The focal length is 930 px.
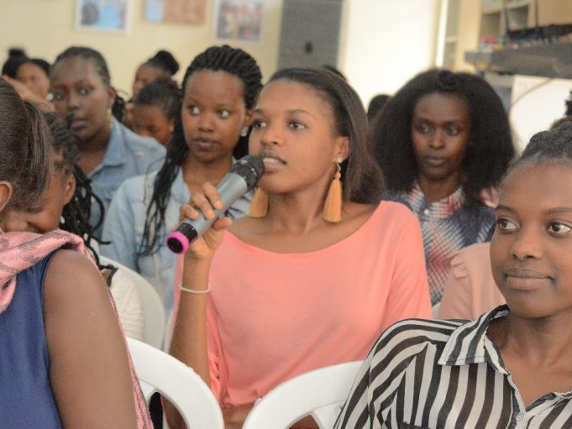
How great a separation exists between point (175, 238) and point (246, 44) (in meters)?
8.15

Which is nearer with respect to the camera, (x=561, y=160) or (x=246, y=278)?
(x=561, y=160)

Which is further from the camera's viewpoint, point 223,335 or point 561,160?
point 223,335

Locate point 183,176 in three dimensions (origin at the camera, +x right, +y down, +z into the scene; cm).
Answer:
(-34, -12, 306)

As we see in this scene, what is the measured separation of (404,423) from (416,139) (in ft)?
5.51

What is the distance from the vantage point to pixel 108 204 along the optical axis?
350cm

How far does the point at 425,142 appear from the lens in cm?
294

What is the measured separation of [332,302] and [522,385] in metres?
0.75

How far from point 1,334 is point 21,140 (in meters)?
0.28

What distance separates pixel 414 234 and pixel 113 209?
1.18 m

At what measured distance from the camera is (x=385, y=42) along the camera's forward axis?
9644 mm

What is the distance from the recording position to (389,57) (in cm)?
967

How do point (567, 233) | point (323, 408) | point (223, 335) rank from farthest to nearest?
point (223, 335), point (323, 408), point (567, 233)

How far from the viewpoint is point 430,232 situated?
2.90 meters

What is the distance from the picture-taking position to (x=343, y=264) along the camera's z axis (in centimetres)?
214

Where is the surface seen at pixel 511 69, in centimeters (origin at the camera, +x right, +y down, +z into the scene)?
(117, -75, 479)

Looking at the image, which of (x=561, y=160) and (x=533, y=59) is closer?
(x=561, y=160)

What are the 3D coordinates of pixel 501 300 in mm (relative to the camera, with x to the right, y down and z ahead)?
(510, 205, 2189)

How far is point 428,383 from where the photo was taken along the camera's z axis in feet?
4.64

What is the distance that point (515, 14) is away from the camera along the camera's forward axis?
6.32 m

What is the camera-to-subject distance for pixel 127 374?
4.38ft

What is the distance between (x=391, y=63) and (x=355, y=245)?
776 centimetres

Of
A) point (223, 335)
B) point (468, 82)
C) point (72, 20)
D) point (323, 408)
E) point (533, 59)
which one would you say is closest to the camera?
point (323, 408)
